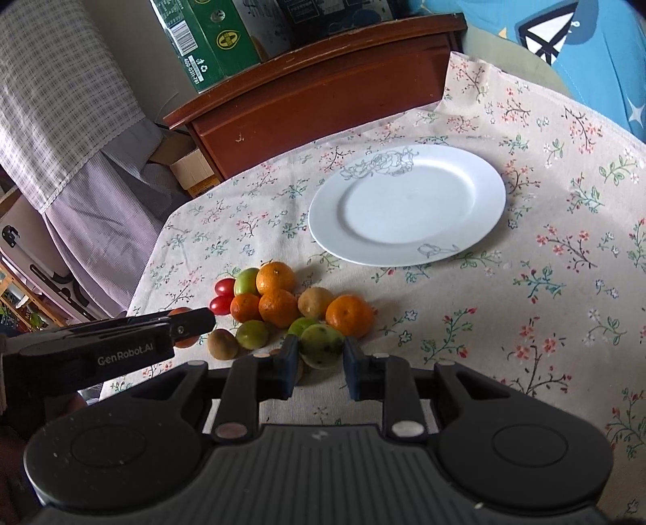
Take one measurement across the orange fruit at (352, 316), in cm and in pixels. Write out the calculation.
True size ≈ 3.3 cm
Endpoints: (331, 302), (370, 328)
Size in pixels = sqrt((370 - 331)^2 + (328 - 302)^2) = 47 px
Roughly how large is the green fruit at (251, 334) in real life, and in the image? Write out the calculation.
True size ≈ 2.3 cm
Endpoints: (246, 321), (258, 348)
Size in pixels = sqrt((258 - 246)^2 + (348 - 321)^2) = 30 px
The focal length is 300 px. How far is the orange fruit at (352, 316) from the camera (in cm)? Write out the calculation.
Distance = focal length * true size / size in pixels = 300 * 3.3 / 47 = 21.1 cm
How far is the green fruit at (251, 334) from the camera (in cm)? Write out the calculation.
Distance = focal length * true size / size in pixels = 300 * 2.3 / 30 = 23.0 cm
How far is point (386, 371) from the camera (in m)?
0.088
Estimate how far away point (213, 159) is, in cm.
46.7
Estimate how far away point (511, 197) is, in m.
0.245
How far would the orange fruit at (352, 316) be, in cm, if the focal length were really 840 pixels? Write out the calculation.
Distance = focal length * true size / size in pixels = 840 * 3.3 / 47 = 59.0 cm
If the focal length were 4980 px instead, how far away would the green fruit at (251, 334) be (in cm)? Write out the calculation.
Distance = focal length * true size / size in pixels = 4980 * 2.3 / 30 = 381.8 cm
